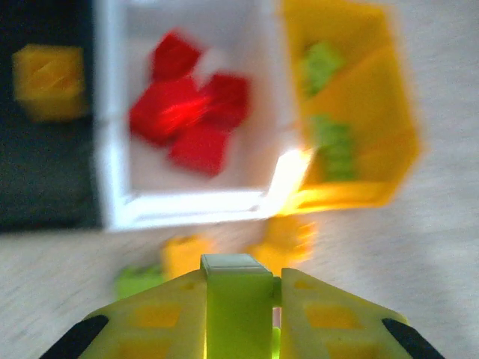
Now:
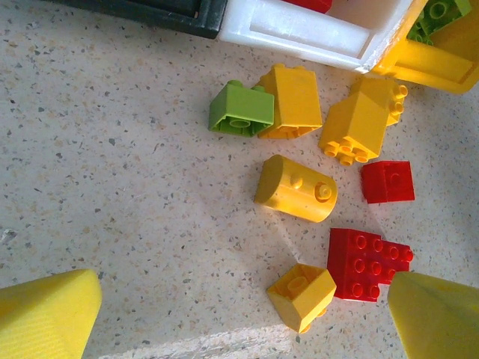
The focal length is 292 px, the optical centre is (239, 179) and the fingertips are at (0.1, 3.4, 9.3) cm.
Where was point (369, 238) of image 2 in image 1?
out of view
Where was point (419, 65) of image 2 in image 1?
[327, 199]
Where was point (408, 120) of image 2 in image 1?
[334, 235]
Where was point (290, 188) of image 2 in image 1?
out of view
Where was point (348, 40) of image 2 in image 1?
[240, 200]
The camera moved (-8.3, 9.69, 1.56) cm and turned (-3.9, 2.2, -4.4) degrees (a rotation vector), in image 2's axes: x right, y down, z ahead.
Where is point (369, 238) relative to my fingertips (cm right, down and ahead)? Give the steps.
In image 1: out of view, so can't triangulate
Depth ≈ 20.9 cm
Right of the camera = (x - centre x) × depth / focal length = (369 - 239) × 20.9 / 292 = 9.3 cm
Down from the camera = (y - centre y) × depth / focal length = (238 - 179) × 20.9 / 292 = 4.2 cm
From the fingertips = (right, down, depth) - fingertips = (9.3, 4.2, 20.9) - (0.1, 3.4, 9.3) = (9.2, 0.8, 11.6) cm
Between the fingers? no
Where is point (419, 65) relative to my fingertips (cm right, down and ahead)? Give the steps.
In image 1: (327, 199)
Lens distortion: small
With the camera's turn undone = (327, 199) rotated by (3.9, -2.2, 4.4) degrees = (314, 185)
Parallax in y = 185 - 65 = 120 px
Pixels from centre = 185 - 179 = 6 px
Depth = (focal length × move down - pixels from centre × move ahead) / parallax = (292 × 9.69 - 6 × 1.56) / 120 = (2829.48 - 9.36) / 120 = 2820.12 / 120 = 23.5 cm
Right of the camera ≈ 14.7 cm
Down from the camera ≈ -9.3 cm
From the fingertips = (right, down, depth) - fingertips = (14.7, -9.3, 23.5) - (0.1, 3.4, 9.3) = (14.6, -12.7, 14.2) cm
Between the fingers? no
